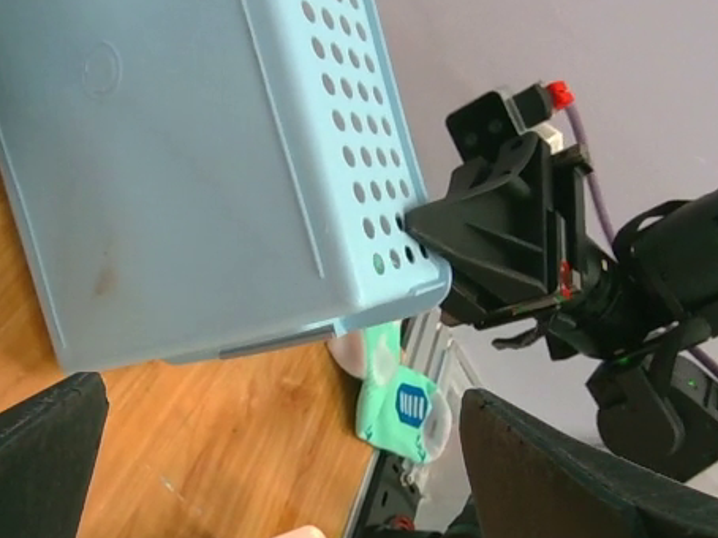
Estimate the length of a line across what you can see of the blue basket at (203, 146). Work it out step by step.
Physical size ≈ 20.6 cm
Opposite edges: (4, 169), (388, 62)
Apparent size = √((388 − 4)² + (169 − 62)²) = 399 px
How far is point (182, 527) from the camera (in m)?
0.401
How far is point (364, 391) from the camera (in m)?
0.537
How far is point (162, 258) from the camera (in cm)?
28.2
